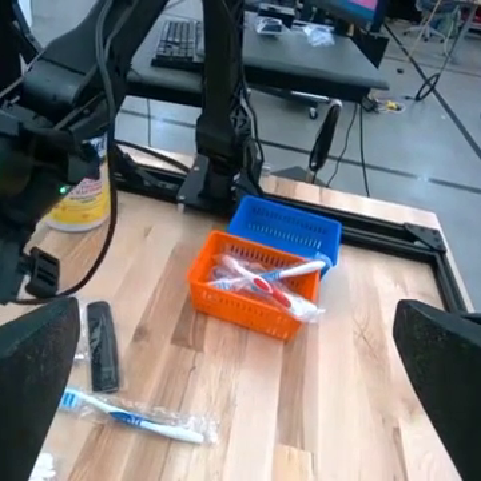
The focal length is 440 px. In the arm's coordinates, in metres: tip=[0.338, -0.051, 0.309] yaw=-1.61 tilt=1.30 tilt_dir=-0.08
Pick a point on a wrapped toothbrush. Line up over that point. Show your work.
Wrapped toothbrush: at (138, 417)
Going straight down, the gripper lands: below the picture
Error right in the picture: about -0.019 m
Error up in the picture: about 0.165 m
Picture right, in the arm's axes = (cos(yaw), sin(yaw)) = (cos(-1.61), sin(-1.61)) = (-0.039, -0.999)
Picture up, in the arm's axes = (-sin(yaw), cos(yaw)) = (0.999, -0.039)
Move = error right * picture right + error up * picture up = -0.019 * (-0.039, -0.999) + 0.165 * (0.999, -0.039) = (0.166, 0.013) m
Target = tip + move = (0.338, -0.051) + (0.166, 0.013) = (0.504, -0.038) m
Length of the move = sqrt(0.166^2 + 0.013^2) = 0.167 m
Lined up before the move (within 0.02 m)? 0.167 >= 0.02, so no
